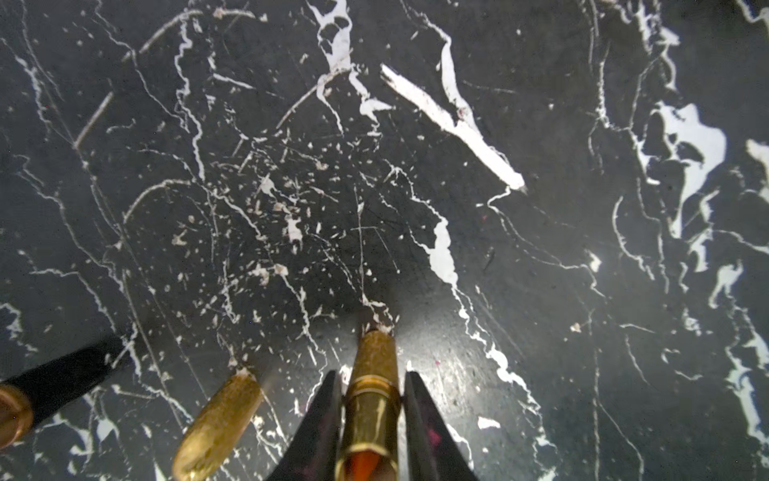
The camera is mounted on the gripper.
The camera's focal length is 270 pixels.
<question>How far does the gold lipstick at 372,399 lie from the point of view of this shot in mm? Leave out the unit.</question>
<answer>84</answer>
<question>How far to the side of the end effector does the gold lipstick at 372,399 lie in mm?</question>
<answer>left by 1</answer>
